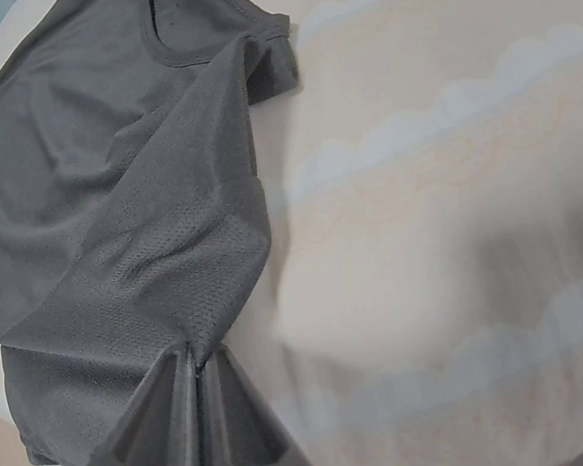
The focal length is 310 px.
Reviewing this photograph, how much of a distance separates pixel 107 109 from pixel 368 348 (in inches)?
7.07

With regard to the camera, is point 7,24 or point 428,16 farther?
point 7,24

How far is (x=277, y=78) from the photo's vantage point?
0.127 m

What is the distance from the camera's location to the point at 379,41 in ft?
0.400

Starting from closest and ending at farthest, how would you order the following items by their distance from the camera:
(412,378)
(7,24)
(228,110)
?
(412,378)
(228,110)
(7,24)

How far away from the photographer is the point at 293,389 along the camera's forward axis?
97 mm

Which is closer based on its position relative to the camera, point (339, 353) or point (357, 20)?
point (339, 353)

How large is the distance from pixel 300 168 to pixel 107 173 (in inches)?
3.93

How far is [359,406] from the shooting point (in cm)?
9.2

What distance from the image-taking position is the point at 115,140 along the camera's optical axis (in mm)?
142

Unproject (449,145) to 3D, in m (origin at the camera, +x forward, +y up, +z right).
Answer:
(0.103, 0.028, 0.055)

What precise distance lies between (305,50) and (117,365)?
15.9 centimetres

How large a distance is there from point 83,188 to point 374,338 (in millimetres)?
158

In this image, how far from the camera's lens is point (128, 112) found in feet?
0.477

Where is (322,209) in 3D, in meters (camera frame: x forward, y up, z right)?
(0.112, 0.008, 0.011)

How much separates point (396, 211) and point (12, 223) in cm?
23.0

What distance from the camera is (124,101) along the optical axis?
14.9cm

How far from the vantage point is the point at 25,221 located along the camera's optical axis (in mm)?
153

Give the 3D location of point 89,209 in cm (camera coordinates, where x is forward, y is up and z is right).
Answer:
(13.9, 1.0, -10.5)

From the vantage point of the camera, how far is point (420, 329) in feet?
0.304

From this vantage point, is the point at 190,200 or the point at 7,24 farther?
the point at 7,24

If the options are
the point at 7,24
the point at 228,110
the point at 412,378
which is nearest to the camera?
the point at 412,378

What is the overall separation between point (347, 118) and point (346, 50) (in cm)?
3.7
